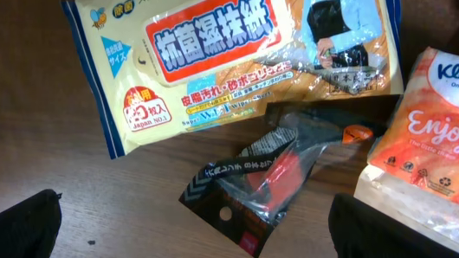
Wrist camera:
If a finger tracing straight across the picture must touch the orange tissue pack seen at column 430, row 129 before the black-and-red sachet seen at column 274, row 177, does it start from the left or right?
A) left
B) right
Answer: B) right
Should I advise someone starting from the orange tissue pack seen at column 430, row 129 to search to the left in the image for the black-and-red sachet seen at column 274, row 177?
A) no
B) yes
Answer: B) yes
